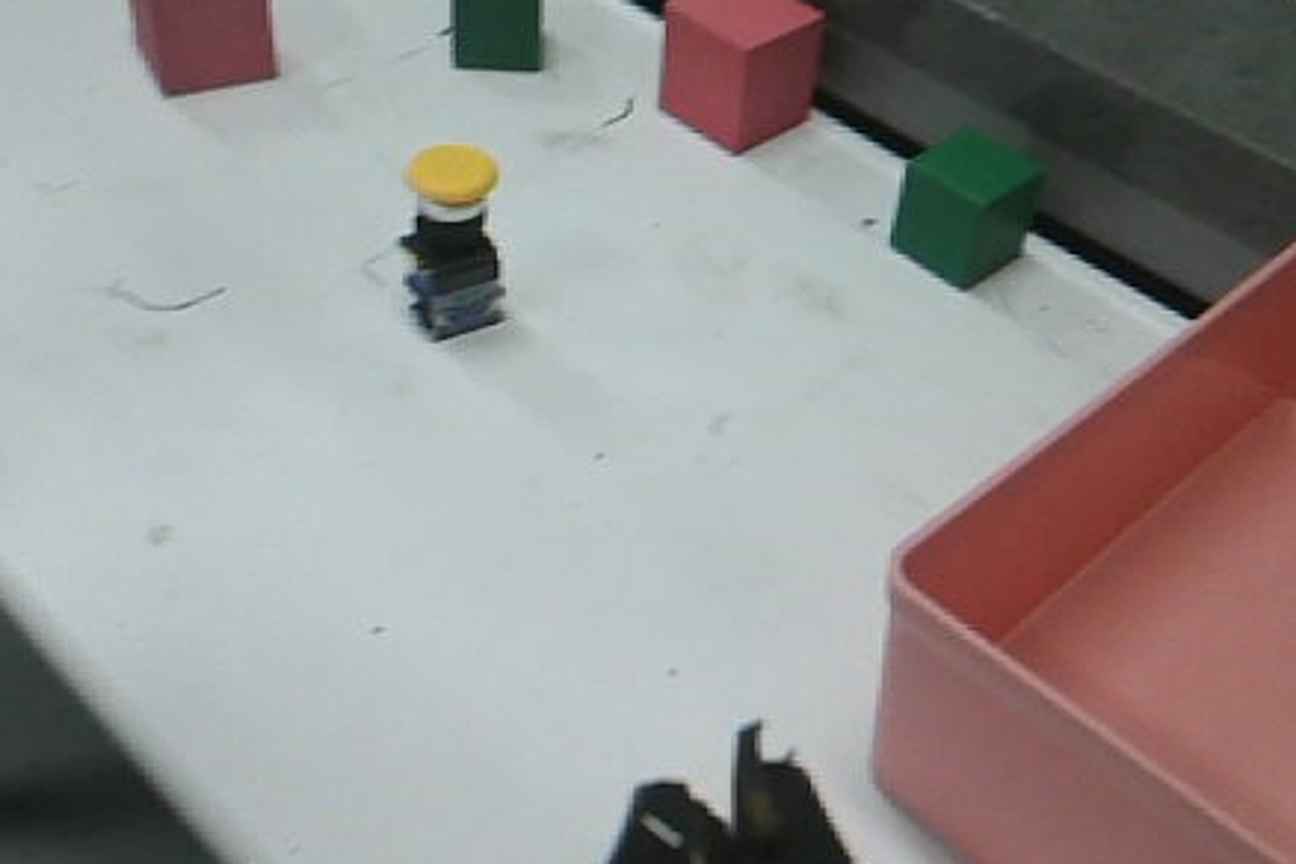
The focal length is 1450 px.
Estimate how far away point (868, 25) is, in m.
0.746
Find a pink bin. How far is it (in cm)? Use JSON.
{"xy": [1270, 679], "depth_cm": 53.7}
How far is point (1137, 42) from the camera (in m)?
0.681
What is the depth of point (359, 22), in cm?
82.1
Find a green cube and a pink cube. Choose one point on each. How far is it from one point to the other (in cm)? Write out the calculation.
Green cube: pixel (966, 199), depth ≈ 66.5 cm
Pink cube: pixel (744, 36), depth ≈ 72.7 cm
Gap across the image ≈ 13.6 cm
Depth gap = 72.7 - 66.5 = 6.2 cm
Distance = √(gap across the image² + depth gap²) = √(13.6² + 6.2²) = 14.9 cm
